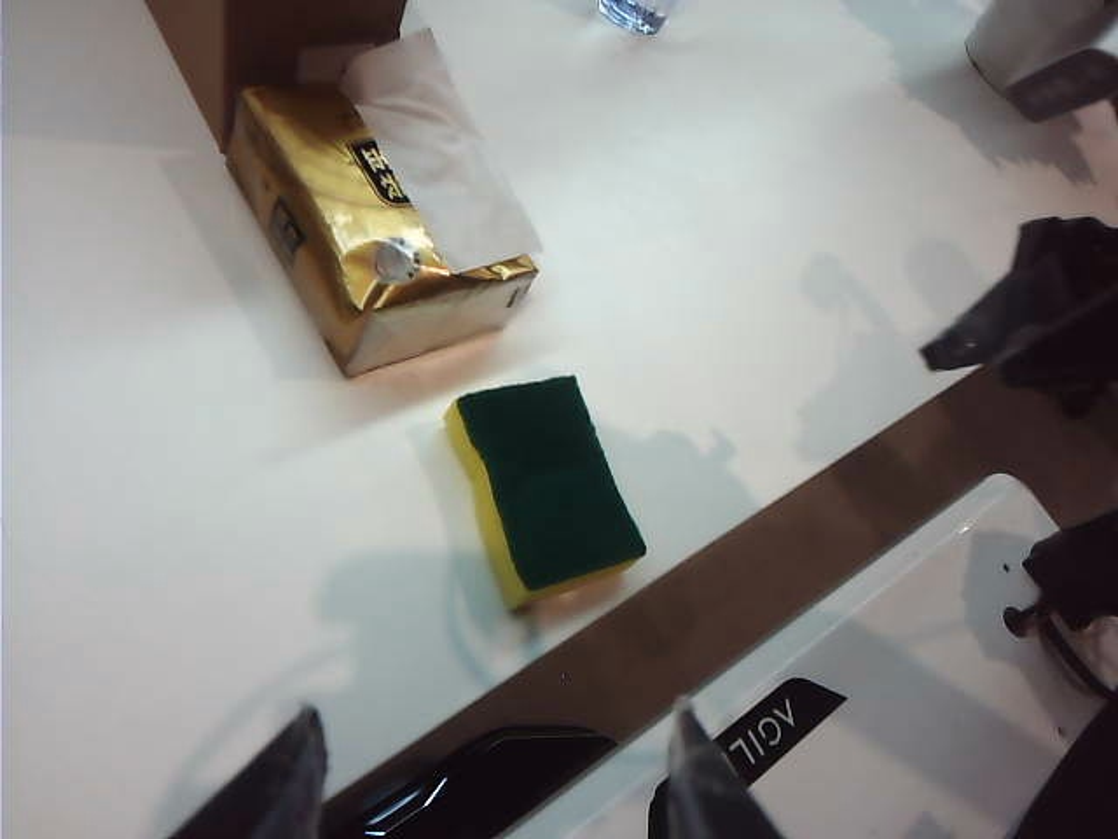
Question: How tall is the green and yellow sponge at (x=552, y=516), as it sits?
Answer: 31 mm

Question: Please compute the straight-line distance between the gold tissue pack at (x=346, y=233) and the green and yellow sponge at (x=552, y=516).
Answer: 162 mm

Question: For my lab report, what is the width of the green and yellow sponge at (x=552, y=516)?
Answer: 70 mm

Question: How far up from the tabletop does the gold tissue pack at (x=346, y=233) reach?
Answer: 64 mm

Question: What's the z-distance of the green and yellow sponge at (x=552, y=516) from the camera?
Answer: 379 mm

